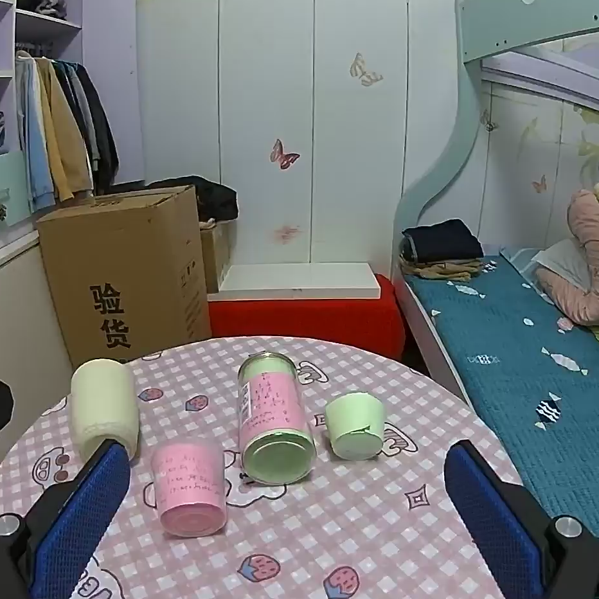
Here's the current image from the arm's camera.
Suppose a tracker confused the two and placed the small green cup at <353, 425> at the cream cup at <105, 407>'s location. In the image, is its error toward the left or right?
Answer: Left
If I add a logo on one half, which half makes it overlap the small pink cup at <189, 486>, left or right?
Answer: Left
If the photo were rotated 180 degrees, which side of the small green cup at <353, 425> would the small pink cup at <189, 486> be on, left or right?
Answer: Right
